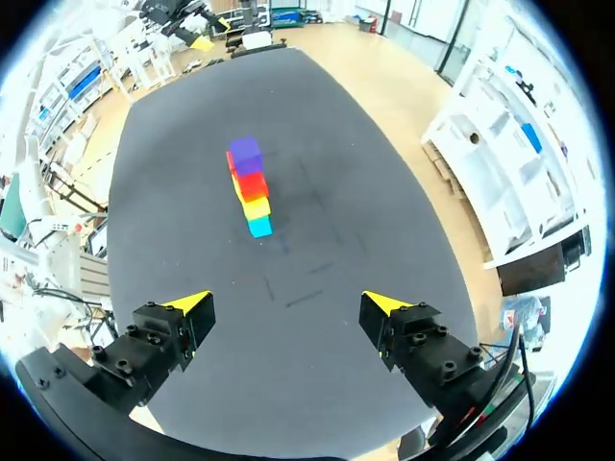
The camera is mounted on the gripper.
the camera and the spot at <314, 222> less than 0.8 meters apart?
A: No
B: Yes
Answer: B
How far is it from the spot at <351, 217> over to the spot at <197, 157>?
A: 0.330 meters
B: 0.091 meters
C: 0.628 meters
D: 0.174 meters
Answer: A
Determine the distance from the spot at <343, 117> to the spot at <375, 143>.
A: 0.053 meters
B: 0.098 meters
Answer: B
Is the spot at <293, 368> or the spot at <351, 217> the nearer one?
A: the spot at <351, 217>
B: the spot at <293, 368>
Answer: B
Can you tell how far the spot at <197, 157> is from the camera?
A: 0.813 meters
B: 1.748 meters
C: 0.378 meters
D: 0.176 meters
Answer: C
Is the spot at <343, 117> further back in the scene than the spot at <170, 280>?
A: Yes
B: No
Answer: A
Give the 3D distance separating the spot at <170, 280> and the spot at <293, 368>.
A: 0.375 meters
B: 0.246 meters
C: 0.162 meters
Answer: B
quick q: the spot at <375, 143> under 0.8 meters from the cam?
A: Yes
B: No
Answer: A
